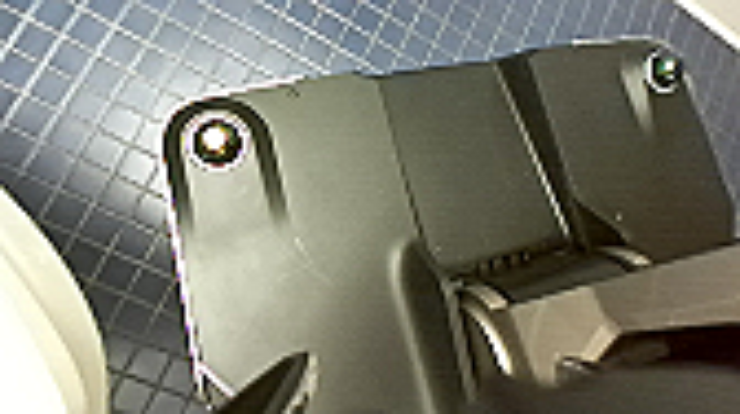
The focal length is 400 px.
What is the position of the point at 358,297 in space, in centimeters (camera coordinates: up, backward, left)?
(-7.7, -38.5, 0.4)

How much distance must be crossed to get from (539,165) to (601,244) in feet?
0.384

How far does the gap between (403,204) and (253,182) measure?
15.1cm

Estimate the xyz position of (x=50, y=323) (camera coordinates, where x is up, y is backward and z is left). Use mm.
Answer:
(-59, -219, 174)

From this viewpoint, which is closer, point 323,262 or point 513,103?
point 323,262

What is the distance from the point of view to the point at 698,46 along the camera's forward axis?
861 millimetres

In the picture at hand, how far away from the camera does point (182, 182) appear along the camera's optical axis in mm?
370

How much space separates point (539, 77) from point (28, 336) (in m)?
0.533

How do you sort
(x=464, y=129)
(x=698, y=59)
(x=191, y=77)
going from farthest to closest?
1. (x=698, y=59)
2. (x=191, y=77)
3. (x=464, y=129)

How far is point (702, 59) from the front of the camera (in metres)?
0.860

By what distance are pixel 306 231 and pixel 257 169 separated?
7.6 centimetres

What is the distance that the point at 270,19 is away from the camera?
69.1cm

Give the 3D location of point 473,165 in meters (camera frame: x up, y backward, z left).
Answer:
(0.064, -0.477, -0.133)

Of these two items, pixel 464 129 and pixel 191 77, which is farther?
pixel 191 77

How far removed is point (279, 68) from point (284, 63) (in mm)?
11

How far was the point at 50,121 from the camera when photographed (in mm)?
614

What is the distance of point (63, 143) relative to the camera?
0.617 m

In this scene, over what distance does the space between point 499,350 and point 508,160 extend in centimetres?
25.5

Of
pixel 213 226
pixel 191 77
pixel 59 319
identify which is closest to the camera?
pixel 59 319

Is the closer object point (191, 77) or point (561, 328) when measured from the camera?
point (561, 328)

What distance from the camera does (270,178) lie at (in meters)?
0.388

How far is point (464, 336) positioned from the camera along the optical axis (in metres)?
0.356

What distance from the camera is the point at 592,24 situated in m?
0.840
